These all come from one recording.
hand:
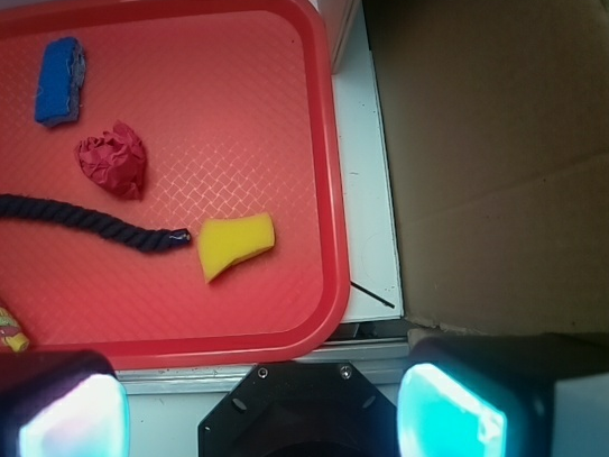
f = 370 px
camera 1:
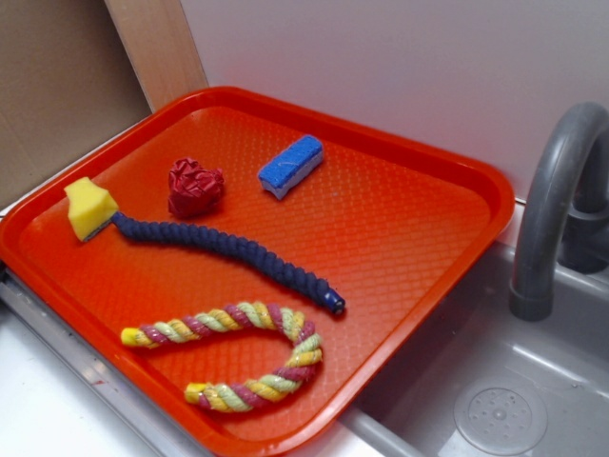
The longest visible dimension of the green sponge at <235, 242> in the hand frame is 6.1 cm.
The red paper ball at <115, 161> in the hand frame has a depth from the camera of 26.0 cm.
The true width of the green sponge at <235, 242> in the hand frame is 3.5 cm.
